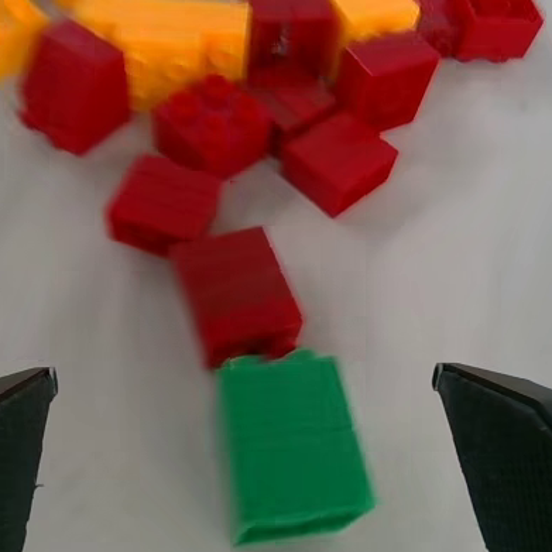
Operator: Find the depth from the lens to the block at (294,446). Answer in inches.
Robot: 5.4 in
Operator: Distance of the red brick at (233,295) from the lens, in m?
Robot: 0.171 m
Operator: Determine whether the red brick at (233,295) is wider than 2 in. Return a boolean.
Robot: false
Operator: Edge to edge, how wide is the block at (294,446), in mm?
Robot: 33 mm
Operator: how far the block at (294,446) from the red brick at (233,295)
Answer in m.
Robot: 0.054 m
